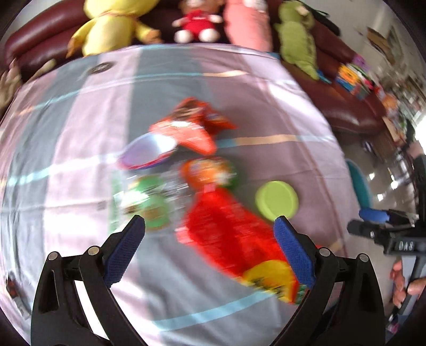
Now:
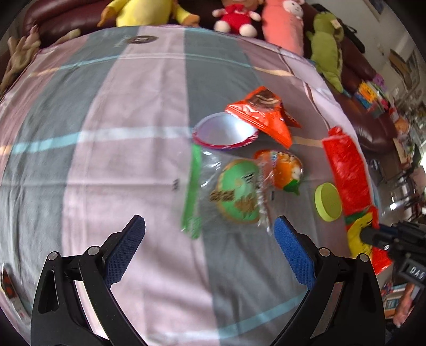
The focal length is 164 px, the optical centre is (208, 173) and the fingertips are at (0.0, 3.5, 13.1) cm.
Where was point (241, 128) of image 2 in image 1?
[162, 145]
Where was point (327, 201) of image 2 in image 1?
[273, 199]
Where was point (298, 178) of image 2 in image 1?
[226, 182]
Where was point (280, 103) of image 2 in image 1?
[203, 110]
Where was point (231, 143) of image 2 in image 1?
[149, 161]
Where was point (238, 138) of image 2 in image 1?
[156, 155]
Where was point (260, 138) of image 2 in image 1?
[184, 149]
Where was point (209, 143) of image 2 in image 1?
[131, 165]
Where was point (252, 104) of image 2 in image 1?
[173, 119]
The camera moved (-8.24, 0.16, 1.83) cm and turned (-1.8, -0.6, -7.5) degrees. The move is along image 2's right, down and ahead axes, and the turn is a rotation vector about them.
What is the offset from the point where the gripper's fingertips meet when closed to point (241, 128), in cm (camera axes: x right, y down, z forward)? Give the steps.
In image 1: (162, 145)
Lens distortion: small
Without the rotation = (162, 145) rotated by (1.8, 0.6, 7.5) degrees = (168, 134)
Parallax in x = 168 − 241 = -73 px
Pixels from centre = 168 − 208 = -40 px
Depth = (focal length × move right − pixels from centre × move ahead) ÷ parallax = (164 × (-8.24) − (-40) × 1.83) ÷ (-73) = (-1351.36 − (-73.2)) ÷ (-73) = -1278.16 ÷ (-73) = 17.5 cm
Right of the camera ≈ 3.7 cm
Down from the camera ≈ -4.9 cm
From the fingertips = (right, down, depth) − fingertips = (3.7, -4.9, 17.5) − (0.0, 3.5, 13.1) = (3.7, -8.4, 4.4) cm
Between the fingers? no
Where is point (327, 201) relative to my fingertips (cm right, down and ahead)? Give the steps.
In image 1: (273, 199)
Lens distortion: too large to triangulate
Depth by eye ≈ 17.6 cm
Right of the camera ≈ 16.1 cm
Down from the camera ≈ 3.8 cm
From the fingertips = (right, down, depth) − fingertips = (16.1, 3.8, 17.6) − (0.0, 3.5, 13.1) = (16.1, 0.3, 4.5) cm
Between the fingers? no
